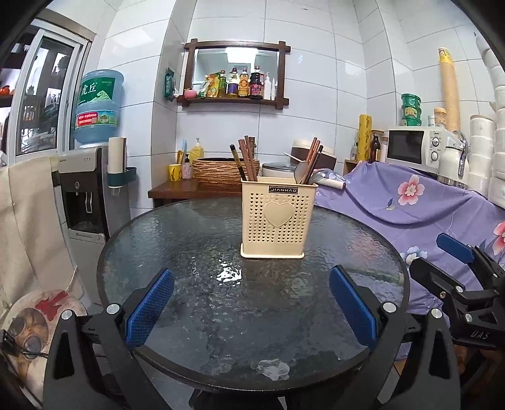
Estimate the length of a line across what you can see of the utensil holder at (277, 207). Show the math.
Physical size ≈ 13.1 cm
Opposite edges: (242, 217), (310, 218)
Size in pixels = √((310 − 242)² + (218 − 217)²) = 68 px
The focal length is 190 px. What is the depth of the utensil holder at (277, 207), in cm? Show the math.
Depth = focal length × physical size ÷ size in pixels = 190 × 13.1 ÷ 68 = 36.6 cm
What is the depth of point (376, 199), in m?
0.86
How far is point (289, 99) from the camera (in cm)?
121.0
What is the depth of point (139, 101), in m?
0.79
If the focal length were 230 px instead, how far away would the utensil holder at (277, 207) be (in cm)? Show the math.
Depth = focal length × physical size ÷ size in pixels = 230 × 13.1 ÷ 68 = 44.3 cm
